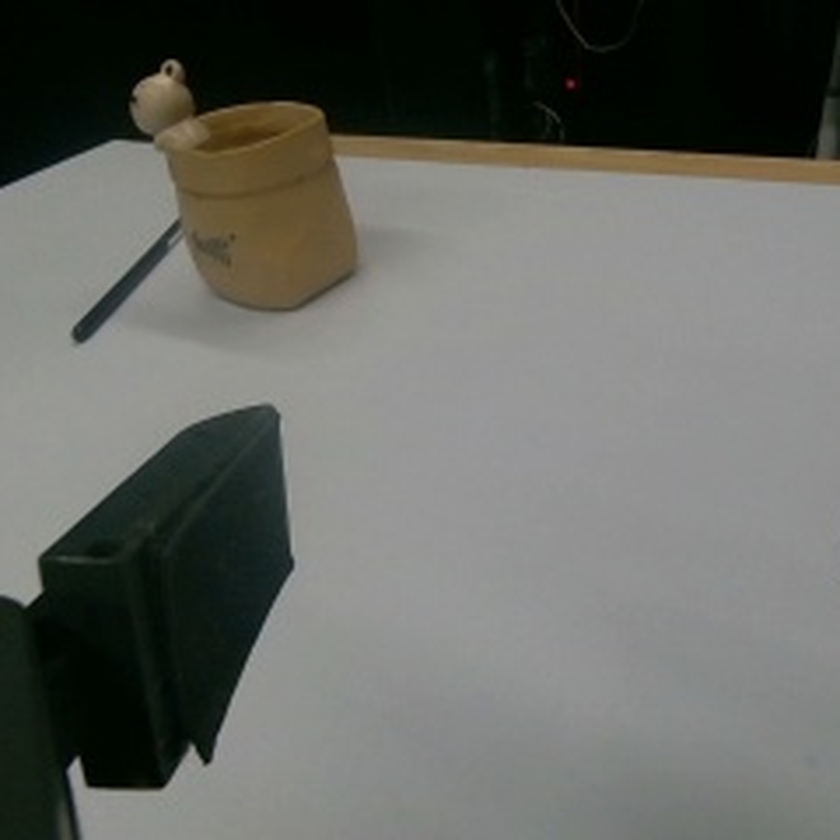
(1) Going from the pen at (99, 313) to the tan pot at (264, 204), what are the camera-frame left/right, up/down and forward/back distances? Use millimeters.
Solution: 97 mm right, 40 mm up and 49 mm back
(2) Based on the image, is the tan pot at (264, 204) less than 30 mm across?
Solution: no
